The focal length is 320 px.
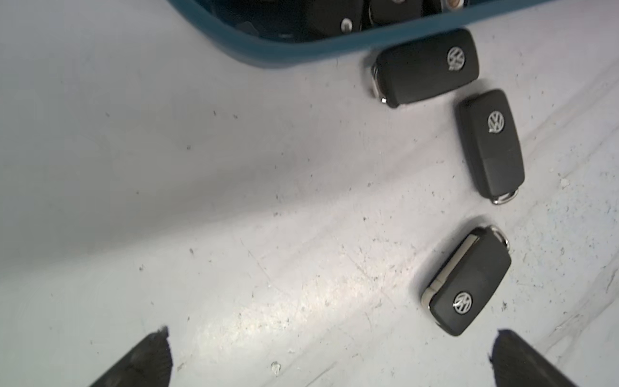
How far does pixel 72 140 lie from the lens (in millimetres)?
149

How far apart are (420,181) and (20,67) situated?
0.212 meters

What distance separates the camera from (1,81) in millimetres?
138

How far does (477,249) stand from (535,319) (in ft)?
0.298

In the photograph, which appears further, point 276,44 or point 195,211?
point 195,211

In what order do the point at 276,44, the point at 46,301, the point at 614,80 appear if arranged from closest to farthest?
the point at 276,44 < the point at 46,301 < the point at 614,80

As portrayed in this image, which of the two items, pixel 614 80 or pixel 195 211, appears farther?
pixel 614 80

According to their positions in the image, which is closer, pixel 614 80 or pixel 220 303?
pixel 220 303

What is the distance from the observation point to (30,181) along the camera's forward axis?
0.147m

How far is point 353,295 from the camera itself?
0.652 feet

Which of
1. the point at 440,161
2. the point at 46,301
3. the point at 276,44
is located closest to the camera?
the point at 276,44

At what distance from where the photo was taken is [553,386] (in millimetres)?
73

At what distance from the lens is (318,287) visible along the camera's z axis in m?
0.192

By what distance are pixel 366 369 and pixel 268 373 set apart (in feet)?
0.200

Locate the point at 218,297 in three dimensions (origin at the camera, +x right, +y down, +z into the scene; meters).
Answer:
(-0.048, 0.050, 0.177)

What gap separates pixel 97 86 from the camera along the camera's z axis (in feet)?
0.485

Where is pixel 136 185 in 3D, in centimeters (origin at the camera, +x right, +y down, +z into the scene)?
(-8.4, -0.5, 15.9)

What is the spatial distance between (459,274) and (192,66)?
7.45 inches

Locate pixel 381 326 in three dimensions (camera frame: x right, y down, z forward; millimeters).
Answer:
(45, 76, 207)

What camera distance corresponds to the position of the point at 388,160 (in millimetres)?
194

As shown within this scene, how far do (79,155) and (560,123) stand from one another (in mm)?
302

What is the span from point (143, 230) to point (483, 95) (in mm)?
204

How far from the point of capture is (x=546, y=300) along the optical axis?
244 millimetres
